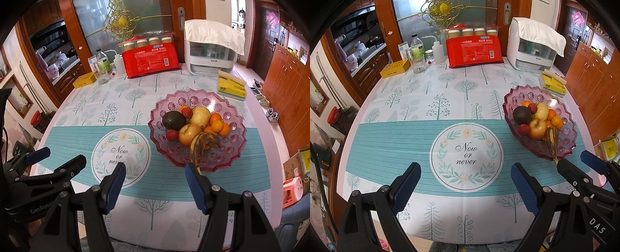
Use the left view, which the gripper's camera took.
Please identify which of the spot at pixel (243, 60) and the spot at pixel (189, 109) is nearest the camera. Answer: the spot at pixel (189, 109)
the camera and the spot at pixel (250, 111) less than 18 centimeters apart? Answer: nope
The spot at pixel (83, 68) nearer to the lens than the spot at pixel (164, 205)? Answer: nope
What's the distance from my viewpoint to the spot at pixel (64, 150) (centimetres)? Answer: 38.7 centimeters
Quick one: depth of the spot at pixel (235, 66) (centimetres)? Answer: 199.3 centimeters
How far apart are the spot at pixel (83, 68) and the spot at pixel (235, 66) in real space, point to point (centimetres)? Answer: 314.2 centimeters
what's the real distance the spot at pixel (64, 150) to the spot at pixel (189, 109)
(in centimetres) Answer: 50.2 centimeters
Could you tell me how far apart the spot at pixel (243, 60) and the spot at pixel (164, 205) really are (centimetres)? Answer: 356.3 centimeters
